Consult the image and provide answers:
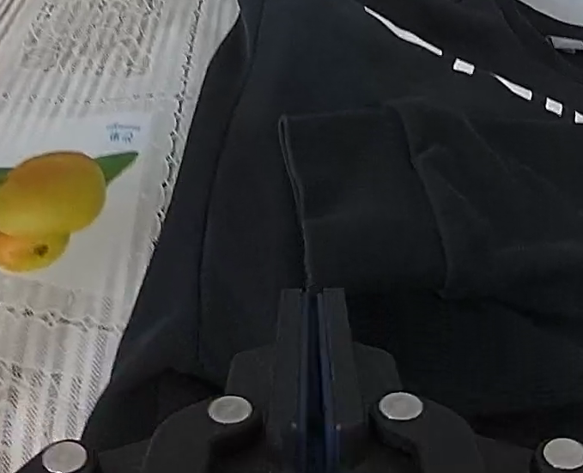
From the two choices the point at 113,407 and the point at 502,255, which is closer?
the point at 113,407

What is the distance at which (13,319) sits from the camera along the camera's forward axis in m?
0.190

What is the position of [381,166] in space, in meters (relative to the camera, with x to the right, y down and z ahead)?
(0.041, -0.032, 0.237)

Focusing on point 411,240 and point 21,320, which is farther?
point 411,240

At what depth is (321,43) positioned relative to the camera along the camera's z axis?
0.268 meters

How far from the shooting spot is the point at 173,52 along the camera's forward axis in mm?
287

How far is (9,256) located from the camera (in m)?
0.200

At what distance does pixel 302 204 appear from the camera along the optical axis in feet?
0.721

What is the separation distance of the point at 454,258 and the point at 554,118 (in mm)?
154

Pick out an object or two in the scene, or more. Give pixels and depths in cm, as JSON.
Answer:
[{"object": "black sweatshirt", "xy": [532, 191], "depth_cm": 26.2}, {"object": "bed", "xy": [43, 106], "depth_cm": 24.7}]

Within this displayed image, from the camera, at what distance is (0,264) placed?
19.7 centimetres

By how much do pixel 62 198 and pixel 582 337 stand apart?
0.802 feet

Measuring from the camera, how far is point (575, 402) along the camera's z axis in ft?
0.660

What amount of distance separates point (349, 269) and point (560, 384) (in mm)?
108

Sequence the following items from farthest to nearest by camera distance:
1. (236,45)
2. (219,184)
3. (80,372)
1. (236,45)
2. (219,184)
3. (80,372)

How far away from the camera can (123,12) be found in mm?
297

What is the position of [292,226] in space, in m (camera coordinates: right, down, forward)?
(0.000, -0.004, 0.212)

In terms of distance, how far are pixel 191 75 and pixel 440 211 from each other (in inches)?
6.03
